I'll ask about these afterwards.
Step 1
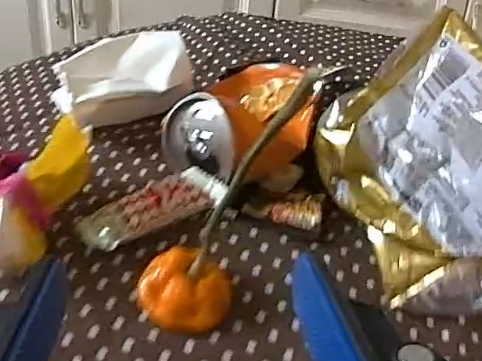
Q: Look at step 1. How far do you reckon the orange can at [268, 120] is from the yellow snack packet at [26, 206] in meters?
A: approximately 0.138 m
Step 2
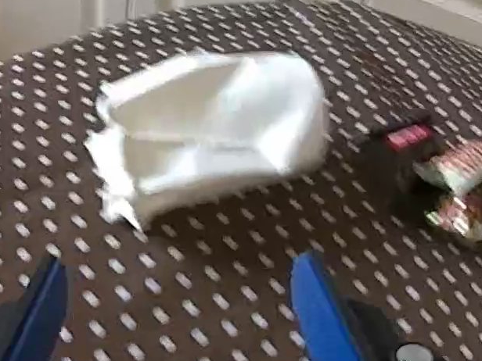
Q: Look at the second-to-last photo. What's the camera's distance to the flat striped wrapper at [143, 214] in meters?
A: approximately 0.244 m
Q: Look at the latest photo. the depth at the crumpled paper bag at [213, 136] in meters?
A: approximately 0.185 m
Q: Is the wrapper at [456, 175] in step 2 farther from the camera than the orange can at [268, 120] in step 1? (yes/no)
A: no
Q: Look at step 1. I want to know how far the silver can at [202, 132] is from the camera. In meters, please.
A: approximately 0.259 m
